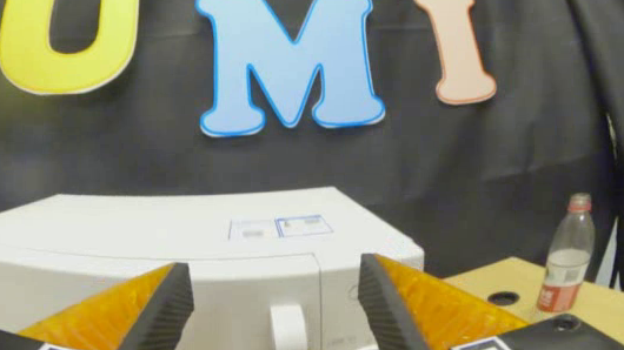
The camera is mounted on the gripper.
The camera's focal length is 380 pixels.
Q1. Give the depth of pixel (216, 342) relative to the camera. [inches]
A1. Its depth is about 10.0 in.

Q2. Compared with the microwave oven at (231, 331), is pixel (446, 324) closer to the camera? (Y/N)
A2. Y

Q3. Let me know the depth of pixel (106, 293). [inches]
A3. Approximately 4.7 in.

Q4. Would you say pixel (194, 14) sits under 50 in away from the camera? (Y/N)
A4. Y

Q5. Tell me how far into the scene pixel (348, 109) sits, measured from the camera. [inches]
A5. 27.9 in, roughly.

